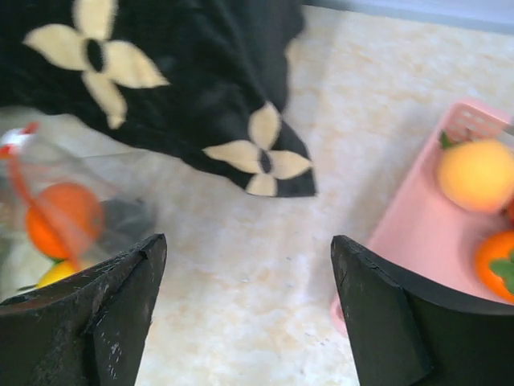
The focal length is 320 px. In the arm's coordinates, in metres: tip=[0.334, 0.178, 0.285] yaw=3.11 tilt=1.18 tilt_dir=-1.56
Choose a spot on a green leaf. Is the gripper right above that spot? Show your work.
Green leaf: at (502, 267)
Going straight down, the gripper lands at: (270, 274)
Offset right in the image ≈ 0.252 m
Offset up in the image ≈ 0.003 m
Image right, in the arm's axes = (cos(yaw), sin(yaw)) = (cos(3.11), sin(3.11)) = (-1.000, 0.032)
Image up, in the arm's axes = (-sin(yaw), cos(yaw)) = (-0.032, -1.000)
Move = offset right × image right + offset up × image up = 0.252 × (-1.000, 0.032) + 0.003 × (-0.032, -1.000) = (-0.252, 0.005) m
New position = tip + move = (0.334, 0.178) + (-0.252, 0.005) = (0.082, 0.183) m
Length of the move = √((-0.252)² + 0.005²) = 0.252 m
Lined up (within 0.02 m)? 0.252 ≥ 0.02, so no
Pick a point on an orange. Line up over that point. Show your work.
Orange: at (67, 224)
Going straight down, the gripper lands at: (270, 274)
Offset right in the image ≈ -0.189 m
Offset up in the image ≈ 0.036 m
Image right, in the arm's axes = (cos(yaw), sin(yaw)) = (cos(3.11), sin(3.11)) = (-1.000, 0.032)
Image up, in the arm's axes = (-sin(yaw), cos(yaw)) = (-0.032, -1.000)
Move = offset right × image right + offset up × image up = -0.189 × (-1.000, 0.032) + 0.036 × (-0.032, -1.000) = (0.188, -0.042) m
New position = tip + move = (0.334, 0.178) + (0.188, -0.042) = (0.522, 0.136) m
Length of the move = √(0.188² + (-0.042)²) = 0.193 m
Lined up already (within 0.02 m)? 0.193 ≥ 0.02, so no
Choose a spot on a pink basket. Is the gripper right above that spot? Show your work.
Pink basket: at (422, 225)
Going straight down, the gripper lands at: (270, 274)
Offset right in the image ≈ 0.195 m
Offset up in the image ≈ 0.059 m
Image right, in the arm's axes = (cos(yaw), sin(yaw)) = (cos(3.11), sin(3.11)) = (-1.000, 0.032)
Image up, in the arm's axes = (-sin(yaw), cos(yaw)) = (-0.032, -1.000)
Move = offset right × image right + offset up × image up = 0.195 × (-1.000, 0.032) + 0.059 × (-0.032, -1.000) = (-0.197, -0.053) m
New position = tip + move = (0.334, 0.178) + (-0.197, -0.053) = (0.137, 0.125) m
Length of the move = √((-0.197)² + (-0.053)²) = 0.204 m
Lined up (within 0.02 m)? 0.204 ≥ 0.02, so no
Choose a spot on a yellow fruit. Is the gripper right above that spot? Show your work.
Yellow fruit: at (475, 170)
Going straight down, the gripper lands at: (270, 274)
Offset right in the image ≈ 0.230 m
Offset up in the image ≈ 0.105 m
Image right, in the arm's axes = (cos(yaw), sin(yaw)) = (cos(3.11), sin(3.11)) = (-1.000, 0.032)
Image up, in the arm's axes = (-sin(yaw), cos(yaw)) = (-0.032, -1.000)
Move = offset right × image right + offset up × image up = 0.230 × (-1.000, 0.032) + 0.105 × (-0.032, -1.000) = (-0.233, -0.098) m
New position = tip + move = (0.334, 0.178) + (-0.233, -0.098) = (0.101, 0.080) m
Length of the move = √((-0.233)² + (-0.098)²) = 0.253 m
Lined up (within 0.02 m)? 0.253 ≥ 0.02, so no
